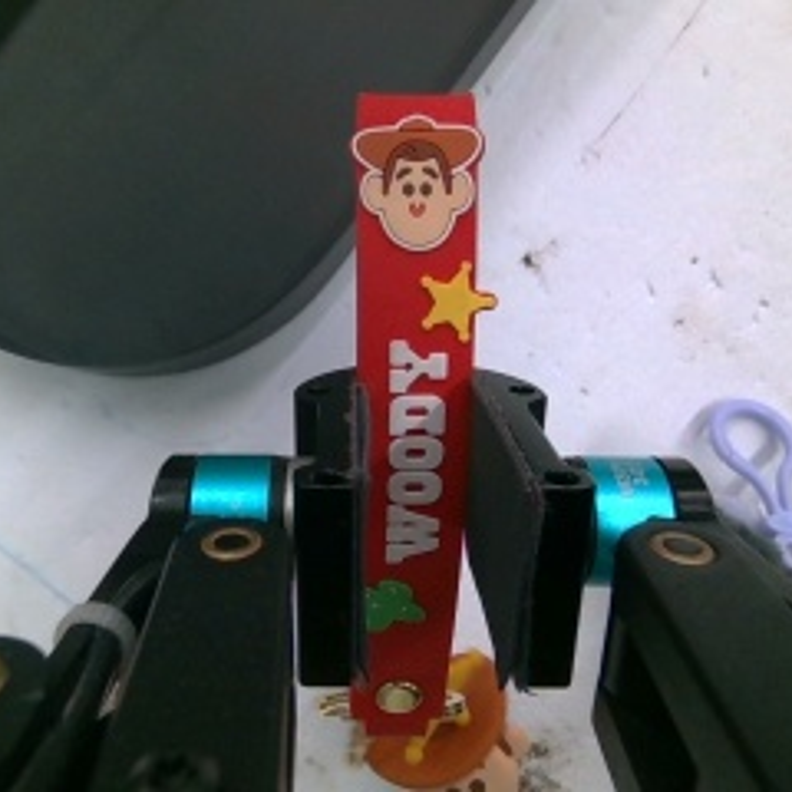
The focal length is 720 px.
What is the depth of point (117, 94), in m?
0.23
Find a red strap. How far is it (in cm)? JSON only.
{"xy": [417, 143], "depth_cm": 7.9}
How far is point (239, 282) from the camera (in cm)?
22.3
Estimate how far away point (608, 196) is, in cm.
22.6
